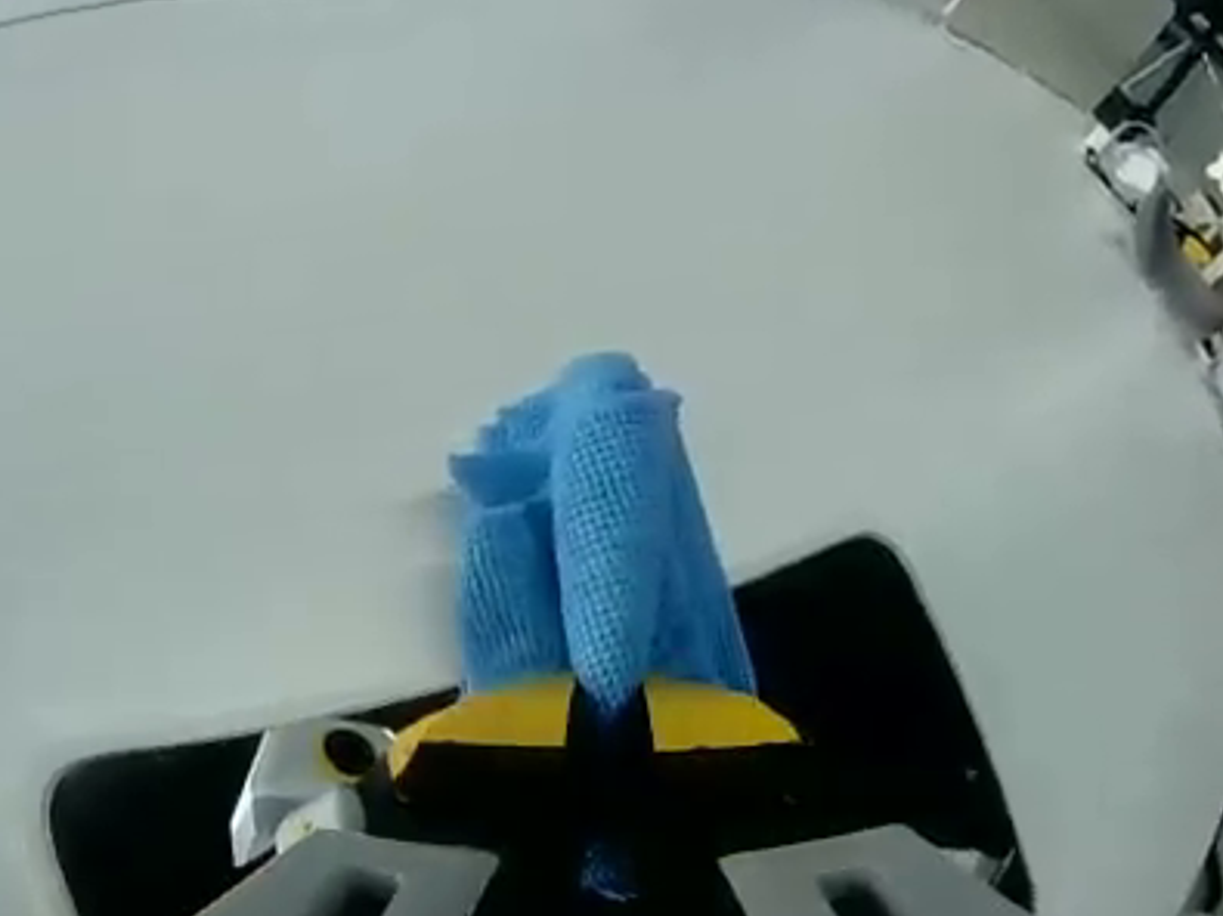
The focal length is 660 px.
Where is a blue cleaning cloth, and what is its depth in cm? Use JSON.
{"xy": [589, 561], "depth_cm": 12.4}
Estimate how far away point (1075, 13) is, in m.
0.73
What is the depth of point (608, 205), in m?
0.22
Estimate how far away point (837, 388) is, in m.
0.22
